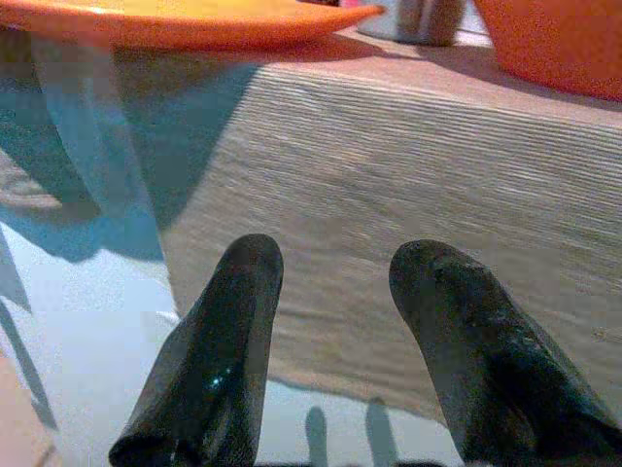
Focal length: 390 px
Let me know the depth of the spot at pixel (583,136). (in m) I'd estimate 0.121 metres.
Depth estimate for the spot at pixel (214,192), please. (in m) The spot at pixel (214,192) sits about 0.179 metres away.
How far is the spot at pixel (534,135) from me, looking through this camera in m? It's about 0.125 metres away.
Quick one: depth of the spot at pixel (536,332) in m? It's roughly 0.064 metres from the lens.
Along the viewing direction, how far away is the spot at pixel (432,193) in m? About 0.144 metres from the camera.
